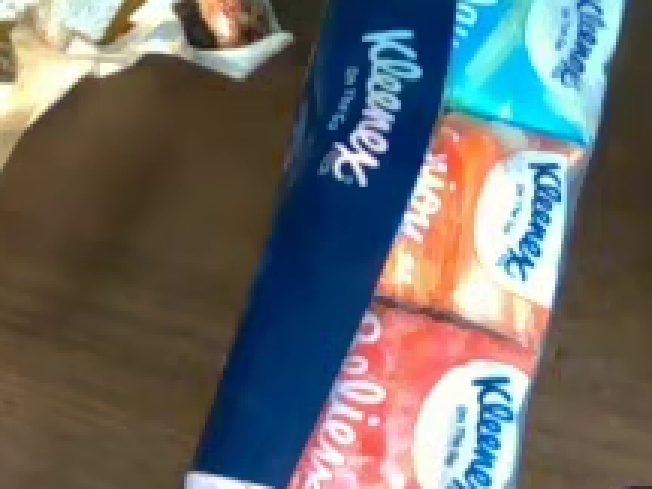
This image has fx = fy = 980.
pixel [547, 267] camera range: 0.236 metres
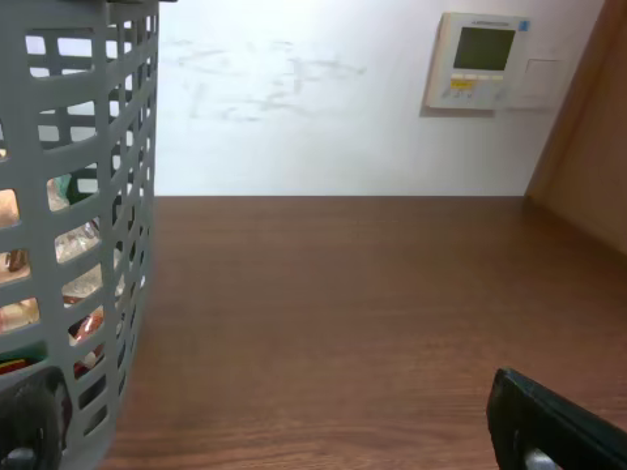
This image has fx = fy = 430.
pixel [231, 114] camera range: 0.566 metres
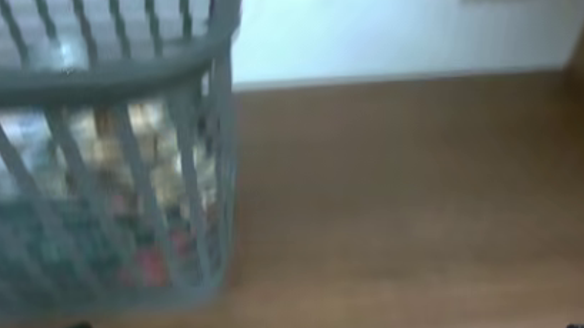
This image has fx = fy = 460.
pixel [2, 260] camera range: 0.380 metres
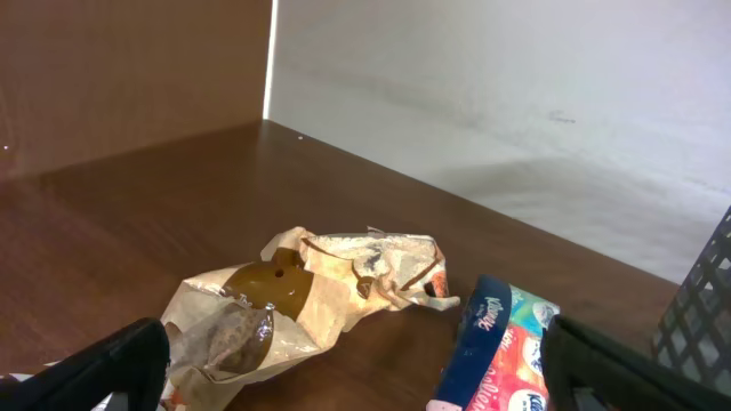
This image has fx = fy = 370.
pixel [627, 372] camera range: 0.068 metres
